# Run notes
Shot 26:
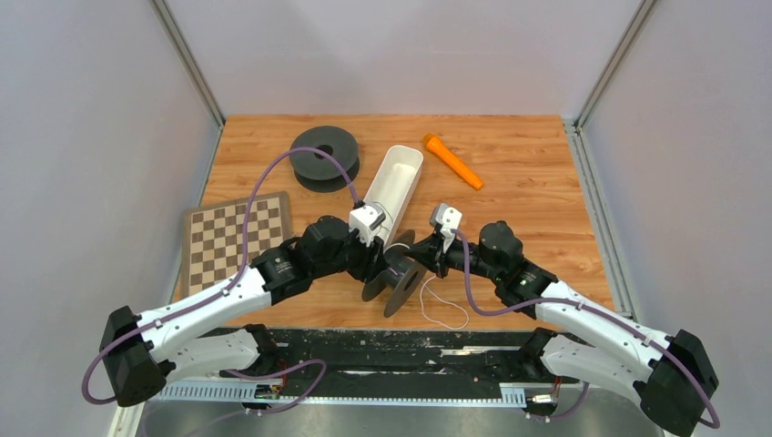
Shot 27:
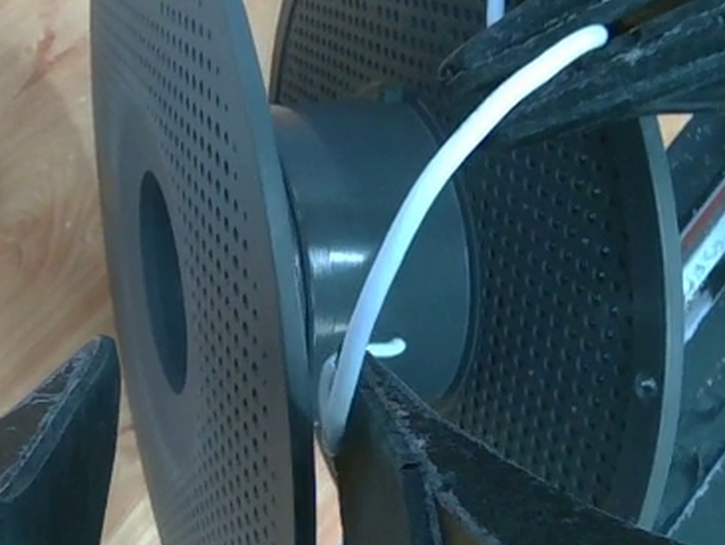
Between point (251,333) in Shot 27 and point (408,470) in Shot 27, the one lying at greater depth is point (251,333) in Shot 27.
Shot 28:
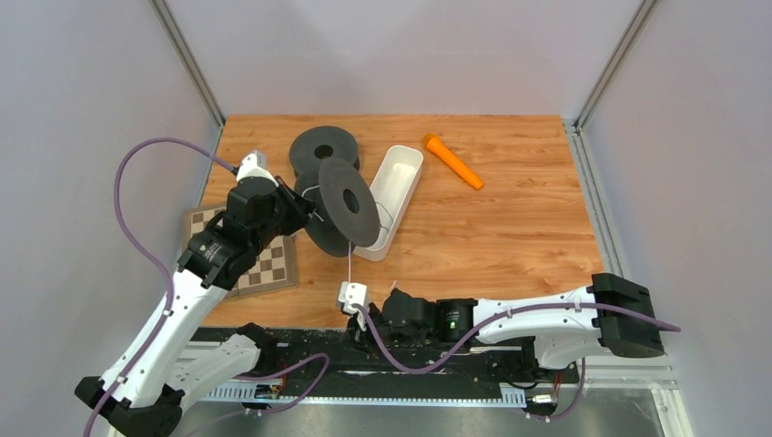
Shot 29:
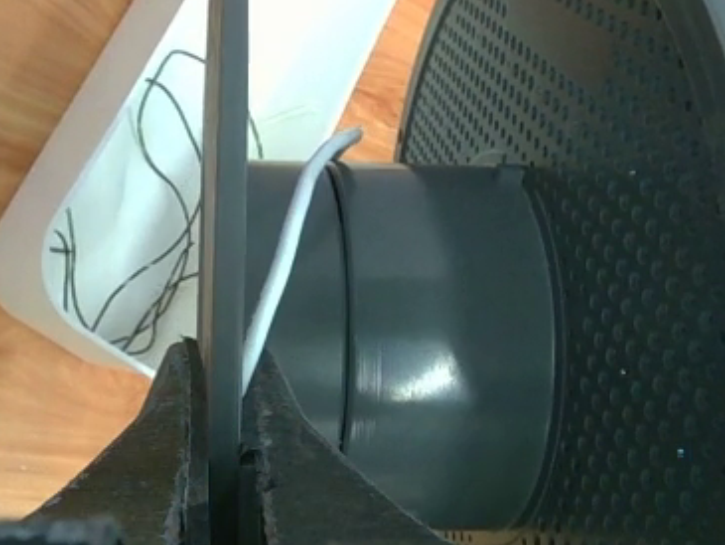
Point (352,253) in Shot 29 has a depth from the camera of 158 mm.
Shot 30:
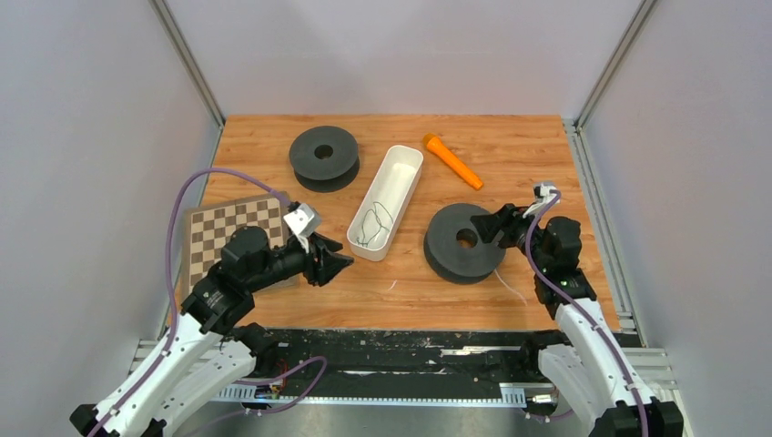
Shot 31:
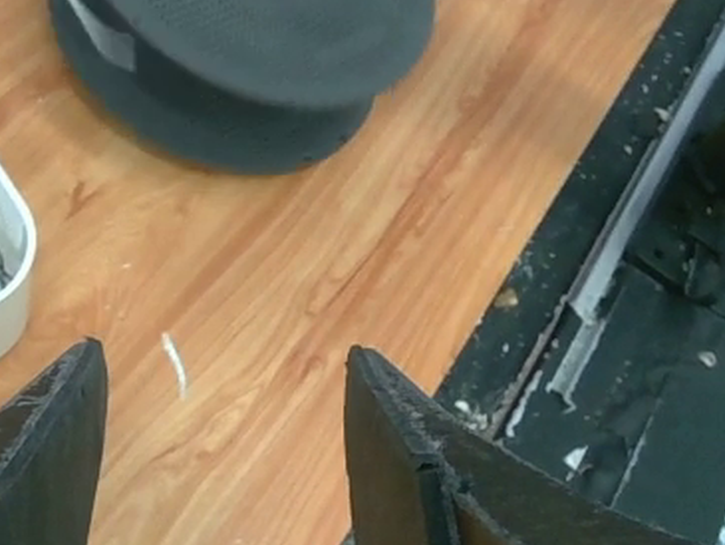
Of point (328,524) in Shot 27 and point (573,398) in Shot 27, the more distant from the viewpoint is point (328,524) in Shot 27.
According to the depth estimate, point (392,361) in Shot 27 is 177 mm from the camera.
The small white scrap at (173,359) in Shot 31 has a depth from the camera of 403 mm.
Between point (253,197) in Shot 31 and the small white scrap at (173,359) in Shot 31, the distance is 102 mm.
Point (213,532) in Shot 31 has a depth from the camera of 376 mm.
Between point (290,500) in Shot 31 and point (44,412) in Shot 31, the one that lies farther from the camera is point (290,500) in Shot 31.
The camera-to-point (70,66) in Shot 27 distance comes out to 300 mm.
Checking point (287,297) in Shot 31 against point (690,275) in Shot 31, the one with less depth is point (287,297) in Shot 31.
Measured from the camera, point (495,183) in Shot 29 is 180 mm away.
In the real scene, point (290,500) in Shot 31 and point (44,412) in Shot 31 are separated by 304 mm, point to point.
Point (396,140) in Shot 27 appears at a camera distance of 168 mm.
